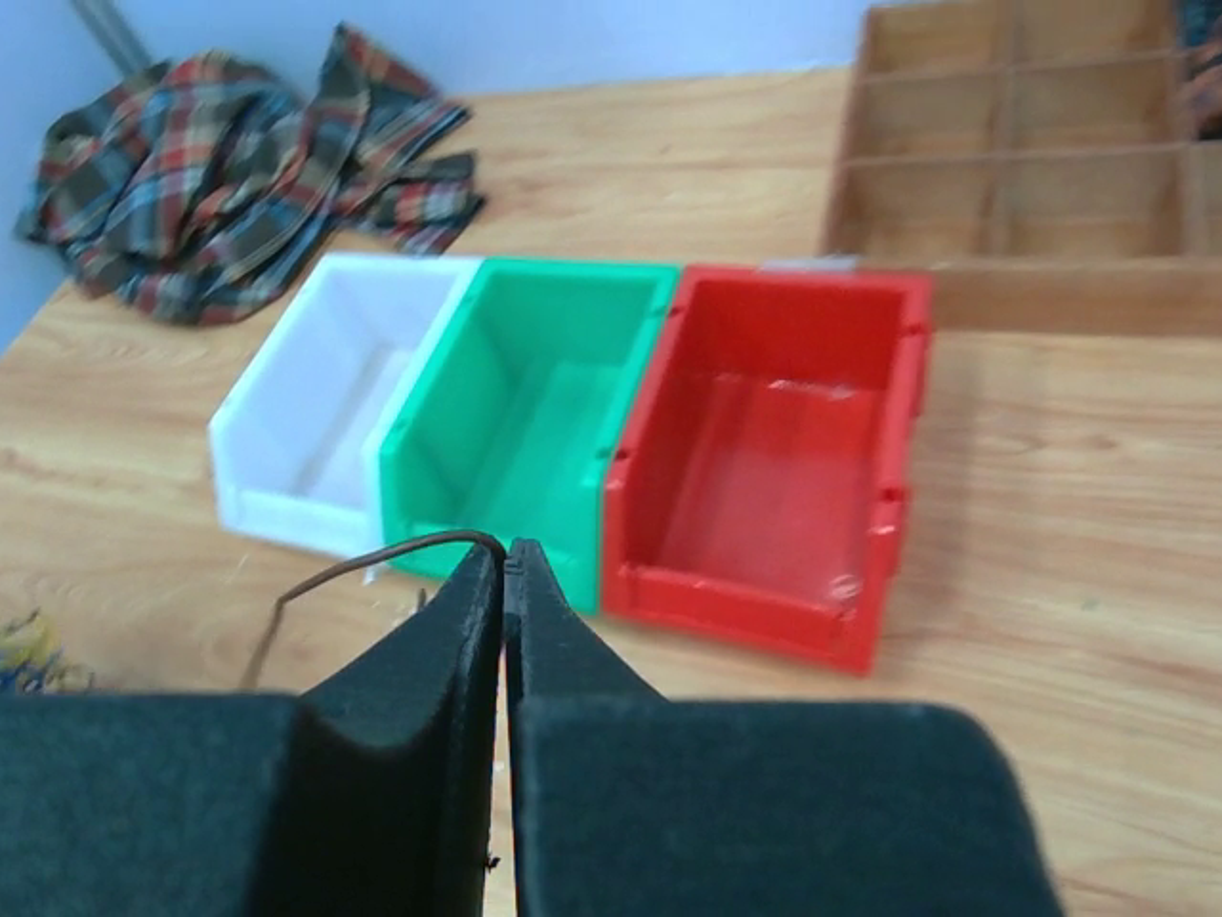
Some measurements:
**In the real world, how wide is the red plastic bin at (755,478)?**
The width of the red plastic bin at (755,478) is 11.8 centimetres.

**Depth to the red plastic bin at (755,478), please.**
The z-distance from the camera to the red plastic bin at (755,478) is 43.0 centimetres.

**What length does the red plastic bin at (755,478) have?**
The longest visible dimension of the red plastic bin at (755,478) is 18.1 centimetres.

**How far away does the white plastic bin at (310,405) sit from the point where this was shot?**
From where the picture was taken, the white plastic bin at (310,405) is about 52.7 centimetres away.

